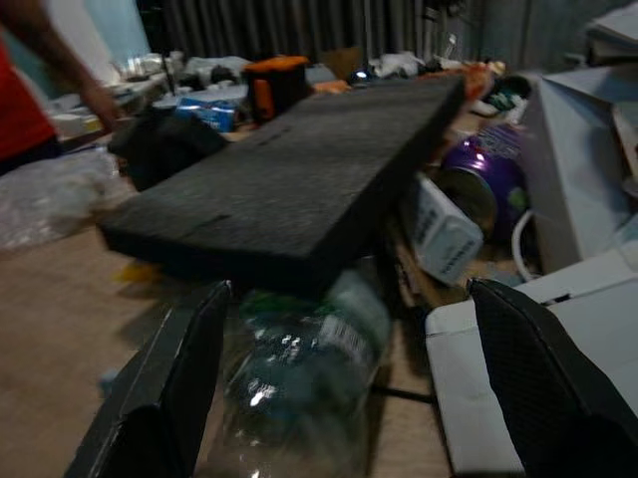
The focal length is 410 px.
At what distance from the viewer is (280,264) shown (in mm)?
150

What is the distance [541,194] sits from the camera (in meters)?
0.220

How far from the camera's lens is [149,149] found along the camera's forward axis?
0.307 m

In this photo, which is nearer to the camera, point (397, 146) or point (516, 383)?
point (516, 383)

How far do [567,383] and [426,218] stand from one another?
5.62 inches

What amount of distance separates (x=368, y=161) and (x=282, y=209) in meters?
0.055

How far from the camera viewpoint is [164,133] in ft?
1.035

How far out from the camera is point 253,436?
13.5 cm

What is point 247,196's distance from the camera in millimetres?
207

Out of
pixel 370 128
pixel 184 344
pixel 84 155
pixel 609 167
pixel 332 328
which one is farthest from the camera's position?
pixel 84 155

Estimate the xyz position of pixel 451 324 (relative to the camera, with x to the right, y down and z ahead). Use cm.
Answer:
(5.2, 3.6, 16.0)

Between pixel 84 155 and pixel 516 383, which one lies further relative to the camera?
pixel 84 155

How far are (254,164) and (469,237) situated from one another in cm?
13.4

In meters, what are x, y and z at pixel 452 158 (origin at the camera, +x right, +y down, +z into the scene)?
(0.086, -0.048, 0.260)

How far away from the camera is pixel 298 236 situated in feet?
0.524

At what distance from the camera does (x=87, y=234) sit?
360 millimetres

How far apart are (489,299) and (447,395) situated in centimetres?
6.5
